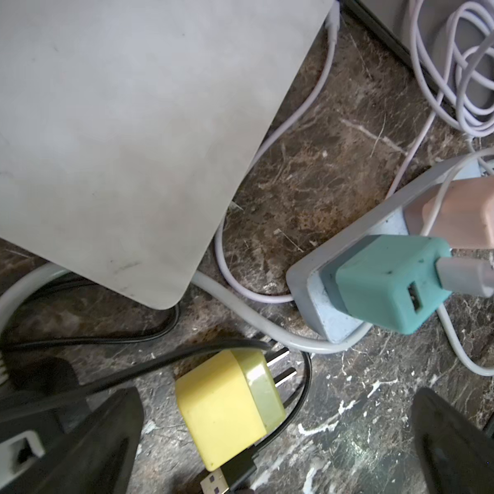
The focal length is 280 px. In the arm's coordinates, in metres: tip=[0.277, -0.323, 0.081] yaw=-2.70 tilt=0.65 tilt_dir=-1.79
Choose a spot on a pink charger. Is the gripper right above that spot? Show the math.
Pink charger: pixel (478, 218)
Spot straight below the gripper: (233, 357)
Error right in the picture ≈ 0.110 m
Error up in the picture ≈ 0.063 m
Picture right, in the arm's axes = (cos(yaw), sin(yaw)) = (cos(-2.70), sin(-2.70)) = (-0.904, -0.427)
Picture up, in the arm's axes = (-sin(yaw), cos(yaw)) = (0.427, -0.904)
Move = error right · picture right + error up · picture up = 0.110 · (-0.904, -0.427) + 0.063 · (0.427, -0.904) = (-0.073, -0.104) m
Goal = tip + move = (0.277, -0.323) + (-0.073, -0.104) = (0.204, -0.427) m
Distance to move = √((-0.073)² + (-0.104)²) = 0.127 m
Lined up (within 0.02 m)? 0.127 ≥ 0.02, so no
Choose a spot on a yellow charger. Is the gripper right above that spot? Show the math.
Yellow charger: pixel (231, 408)
Spot straight below the gripper: (233, 357)
Error right in the picture ≈ -0.002 m
Error up in the picture ≈ -0.021 m
Picture right, in the arm's axes = (cos(yaw), sin(yaw)) = (cos(-2.70), sin(-2.70)) = (-0.904, -0.427)
Picture up, in the arm's axes = (-sin(yaw), cos(yaw)) = (0.427, -0.904)
Move = error right · picture right + error up · picture up = -0.002 · (-0.904, -0.427) + (-0.021) · (0.427, -0.904) = (-0.007, 0.020) m
Goal = tip + move = (0.277, -0.323) + (-0.007, 0.020) = (0.270, -0.303) m
Distance to move = √((-0.007)² + 0.020²) = 0.021 m
Lined up (within 0.02 m)? 0.021 ≥ 0.02, so no
